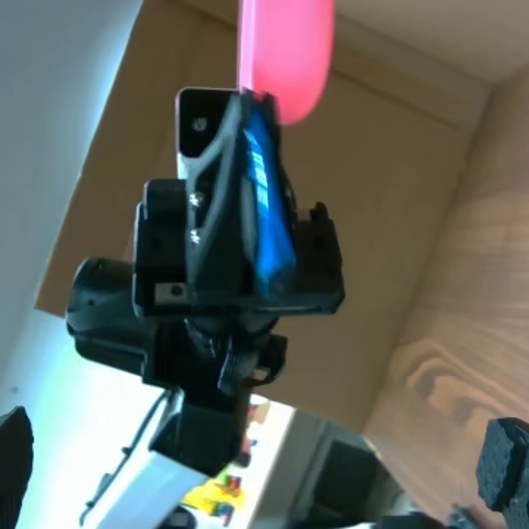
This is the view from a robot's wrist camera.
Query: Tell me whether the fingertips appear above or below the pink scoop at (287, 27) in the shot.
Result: below
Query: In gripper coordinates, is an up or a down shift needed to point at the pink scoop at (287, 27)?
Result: up
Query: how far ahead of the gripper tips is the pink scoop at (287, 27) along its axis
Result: 0.131 m
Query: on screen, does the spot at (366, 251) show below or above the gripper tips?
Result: above
